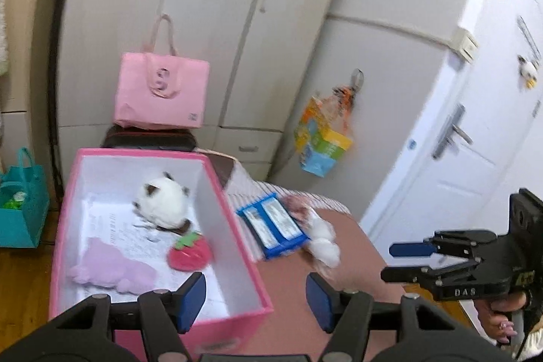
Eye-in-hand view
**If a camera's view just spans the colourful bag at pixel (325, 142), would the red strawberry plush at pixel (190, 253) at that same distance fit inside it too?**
yes

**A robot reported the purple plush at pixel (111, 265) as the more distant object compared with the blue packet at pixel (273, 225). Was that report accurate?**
no

